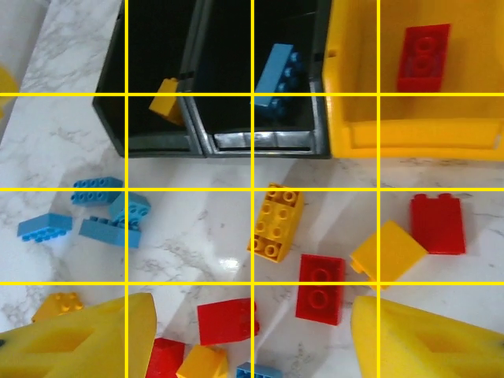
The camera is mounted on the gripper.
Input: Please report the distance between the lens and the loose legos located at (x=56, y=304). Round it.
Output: 34 cm
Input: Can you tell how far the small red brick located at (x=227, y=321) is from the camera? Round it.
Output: 25 cm
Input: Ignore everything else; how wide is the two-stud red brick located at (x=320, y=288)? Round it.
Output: 3 cm
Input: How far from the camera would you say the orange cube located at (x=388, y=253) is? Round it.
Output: 21 cm
